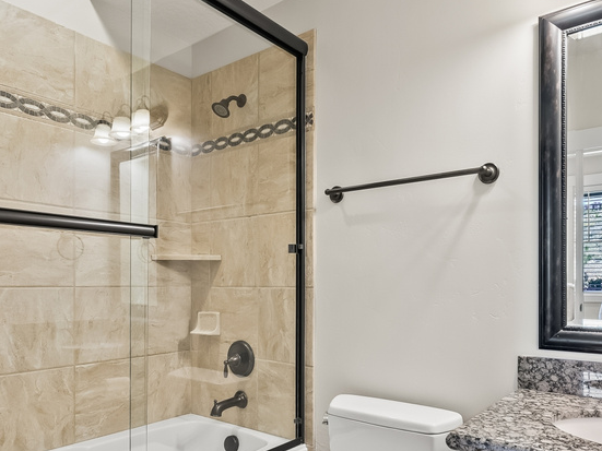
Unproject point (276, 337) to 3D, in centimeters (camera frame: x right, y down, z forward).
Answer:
(-10, 46, 204)

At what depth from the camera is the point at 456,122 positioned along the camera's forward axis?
5.69ft

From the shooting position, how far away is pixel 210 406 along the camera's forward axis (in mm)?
1825

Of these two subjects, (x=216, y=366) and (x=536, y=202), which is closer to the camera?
(x=536, y=202)

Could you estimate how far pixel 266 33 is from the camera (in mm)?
2077

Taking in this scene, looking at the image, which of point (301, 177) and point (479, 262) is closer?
point (479, 262)

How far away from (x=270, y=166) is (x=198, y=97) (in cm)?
39

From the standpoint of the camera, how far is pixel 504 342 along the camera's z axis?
1555 mm

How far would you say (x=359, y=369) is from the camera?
6.25ft

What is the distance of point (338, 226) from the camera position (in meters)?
2.03

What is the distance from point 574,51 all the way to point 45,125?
1687mm

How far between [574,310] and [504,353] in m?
0.24

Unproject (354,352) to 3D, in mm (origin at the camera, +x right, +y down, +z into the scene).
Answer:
(208, 493, 1931)

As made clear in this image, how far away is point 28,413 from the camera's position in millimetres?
1755

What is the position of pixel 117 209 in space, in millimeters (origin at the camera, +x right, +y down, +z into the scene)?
(-612, -49, 1717)

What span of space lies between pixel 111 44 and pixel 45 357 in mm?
1096

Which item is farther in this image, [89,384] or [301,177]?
[301,177]

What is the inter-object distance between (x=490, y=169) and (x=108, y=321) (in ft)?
4.53

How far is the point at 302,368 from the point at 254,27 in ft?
4.48

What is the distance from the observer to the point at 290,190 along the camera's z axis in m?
2.12

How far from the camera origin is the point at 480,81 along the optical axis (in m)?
1.69
